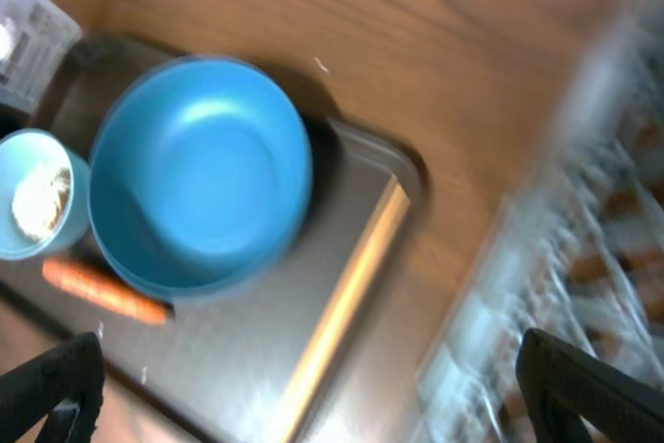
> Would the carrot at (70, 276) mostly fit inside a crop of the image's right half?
no
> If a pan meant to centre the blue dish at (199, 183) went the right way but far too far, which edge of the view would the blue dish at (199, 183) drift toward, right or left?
right
